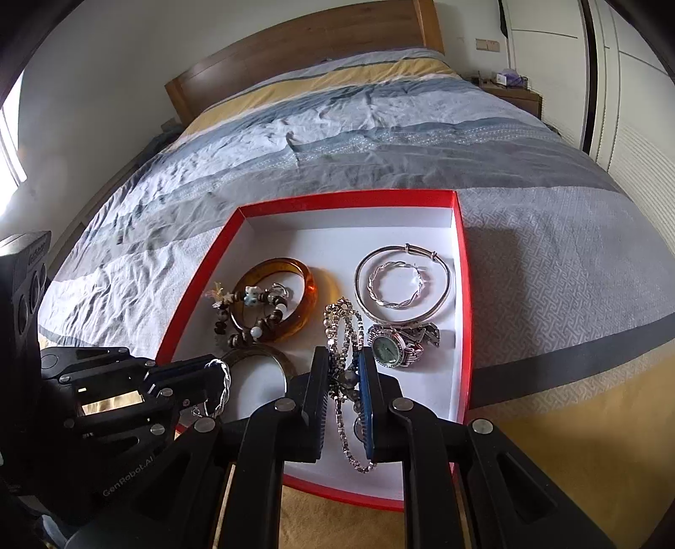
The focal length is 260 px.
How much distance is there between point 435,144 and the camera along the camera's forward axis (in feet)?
1.058

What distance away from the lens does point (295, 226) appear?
0.243 metres

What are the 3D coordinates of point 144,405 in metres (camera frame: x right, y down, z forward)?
(-0.095, 0.056, 0.087)

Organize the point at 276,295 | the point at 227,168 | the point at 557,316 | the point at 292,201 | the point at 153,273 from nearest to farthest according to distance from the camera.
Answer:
the point at 557,316 < the point at 276,295 < the point at 292,201 < the point at 153,273 < the point at 227,168

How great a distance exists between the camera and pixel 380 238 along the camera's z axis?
8.40 inches

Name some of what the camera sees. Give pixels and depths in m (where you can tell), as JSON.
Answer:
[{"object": "beaded chain necklace", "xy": [347, 334]}, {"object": "bed", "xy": [338, 139], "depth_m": 0.406}, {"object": "red tray", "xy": [463, 296], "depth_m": 0.136}]

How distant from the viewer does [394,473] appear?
4.52 inches

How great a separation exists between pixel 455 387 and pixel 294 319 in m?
0.115

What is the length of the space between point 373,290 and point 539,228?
0.527ft

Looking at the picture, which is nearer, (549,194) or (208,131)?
(549,194)

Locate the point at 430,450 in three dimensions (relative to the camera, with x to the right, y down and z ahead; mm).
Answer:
(24, 44, 58)

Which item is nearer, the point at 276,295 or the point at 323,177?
the point at 276,295

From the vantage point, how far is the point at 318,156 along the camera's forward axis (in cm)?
37.0

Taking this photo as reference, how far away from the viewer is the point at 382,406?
8.0 cm

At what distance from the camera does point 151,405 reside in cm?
9.0

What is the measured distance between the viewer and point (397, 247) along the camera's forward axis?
0.201m

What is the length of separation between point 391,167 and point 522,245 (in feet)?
0.594

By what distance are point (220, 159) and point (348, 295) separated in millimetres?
595
